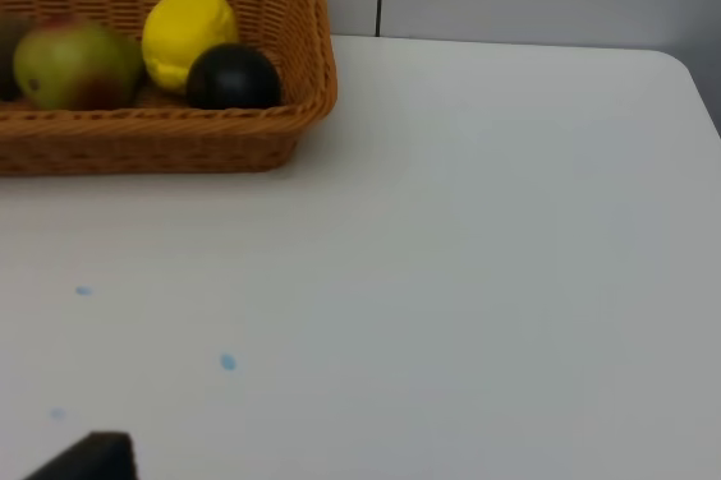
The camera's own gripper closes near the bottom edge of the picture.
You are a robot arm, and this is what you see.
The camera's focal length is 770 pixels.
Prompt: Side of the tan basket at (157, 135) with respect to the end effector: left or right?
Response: Left

